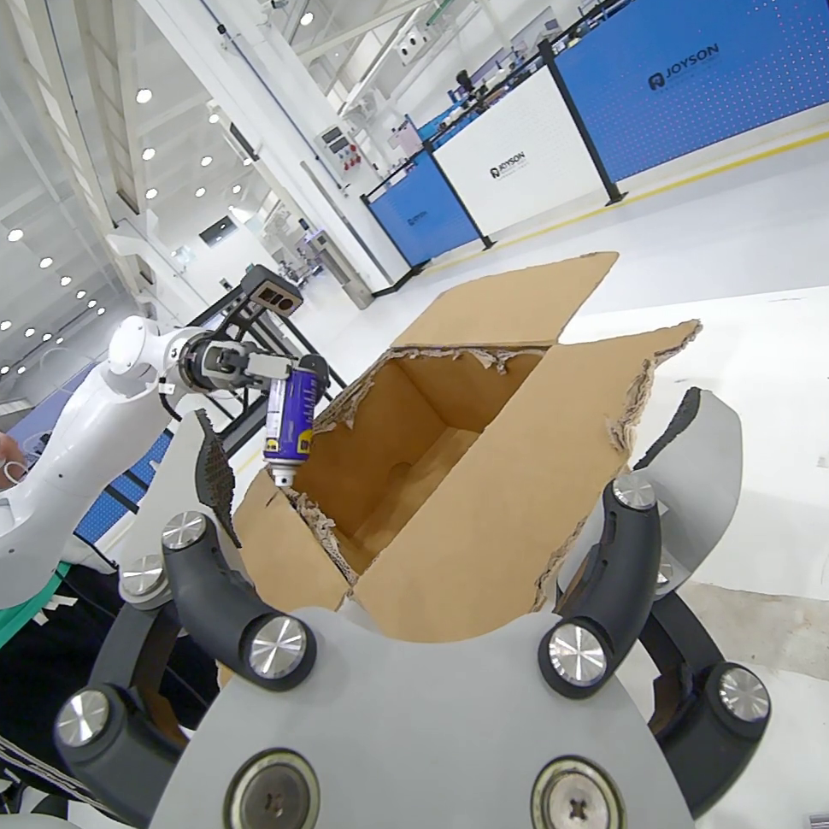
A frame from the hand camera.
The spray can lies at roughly 16.6 inches from the camera.
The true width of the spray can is 1.8 inches.
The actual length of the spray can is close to 4.8 inches.
